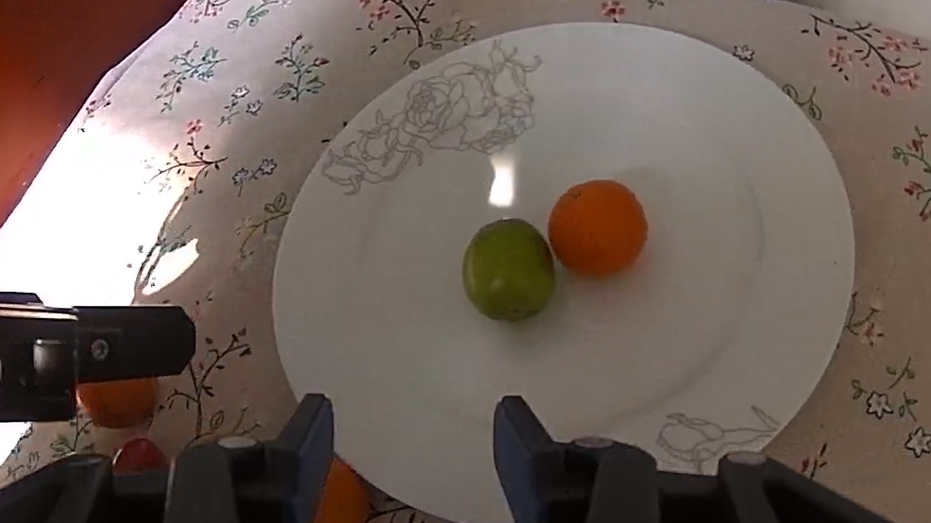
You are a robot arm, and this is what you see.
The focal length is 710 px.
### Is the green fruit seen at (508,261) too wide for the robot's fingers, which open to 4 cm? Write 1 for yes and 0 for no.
0

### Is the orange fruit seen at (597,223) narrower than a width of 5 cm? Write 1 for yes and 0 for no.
1

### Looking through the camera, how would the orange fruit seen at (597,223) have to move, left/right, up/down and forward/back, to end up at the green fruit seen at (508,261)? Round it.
left 3 cm / down 1 cm / forward 1 cm

